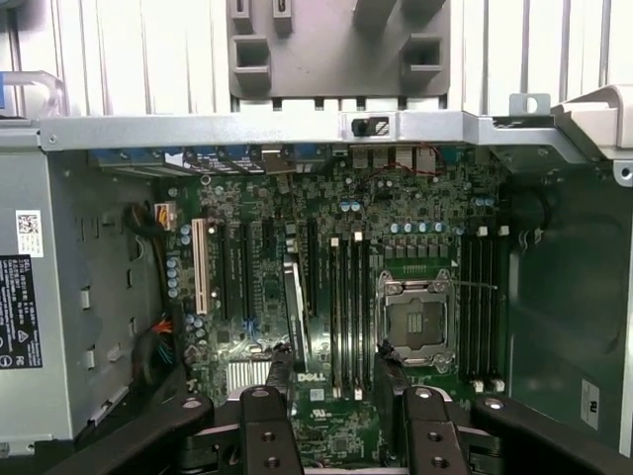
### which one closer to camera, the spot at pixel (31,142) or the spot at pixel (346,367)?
the spot at pixel (31,142)

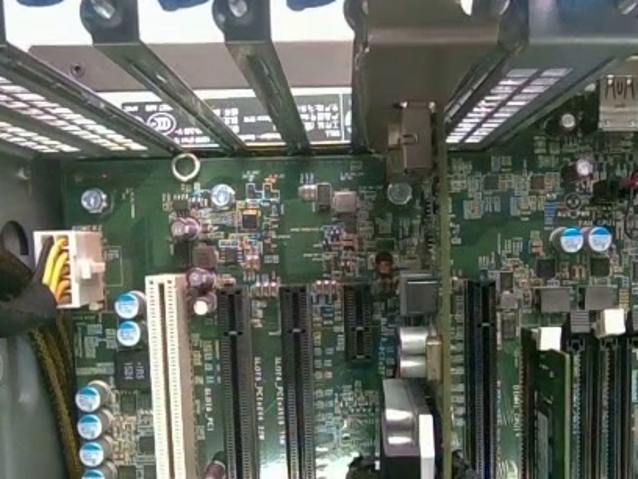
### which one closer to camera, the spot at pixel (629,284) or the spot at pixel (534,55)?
the spot at pixel (534,55)

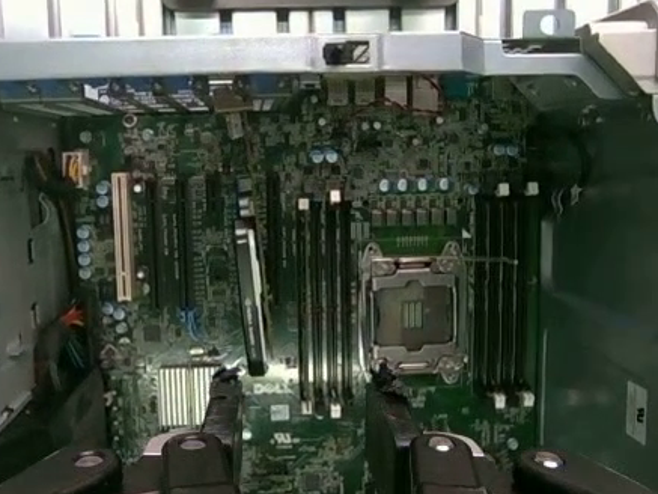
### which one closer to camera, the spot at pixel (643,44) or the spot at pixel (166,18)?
the spot at pixel (643,44)

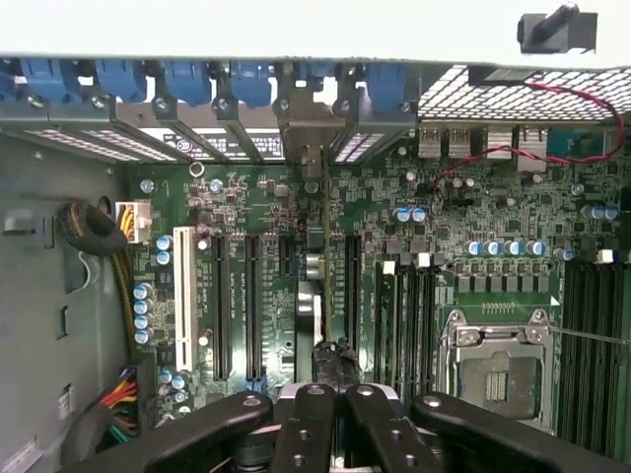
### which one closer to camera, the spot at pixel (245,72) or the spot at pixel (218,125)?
the spot at pixel (245,72)

